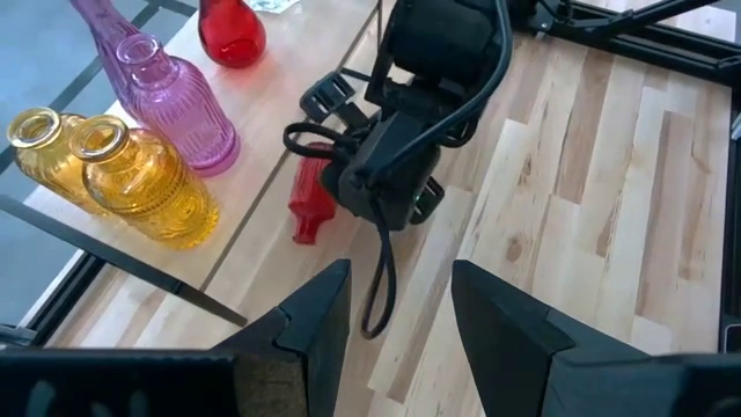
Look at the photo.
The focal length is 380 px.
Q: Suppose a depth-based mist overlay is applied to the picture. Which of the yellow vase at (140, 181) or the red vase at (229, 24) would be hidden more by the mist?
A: the red vase
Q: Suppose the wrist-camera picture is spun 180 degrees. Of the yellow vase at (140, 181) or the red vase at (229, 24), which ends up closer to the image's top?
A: the yellow vase
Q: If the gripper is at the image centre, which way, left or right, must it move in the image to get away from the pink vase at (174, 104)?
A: right
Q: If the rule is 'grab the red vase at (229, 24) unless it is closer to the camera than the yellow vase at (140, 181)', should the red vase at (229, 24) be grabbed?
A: yes
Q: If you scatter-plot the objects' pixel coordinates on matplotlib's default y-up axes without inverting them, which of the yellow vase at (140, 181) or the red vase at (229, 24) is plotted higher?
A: the yellow vase
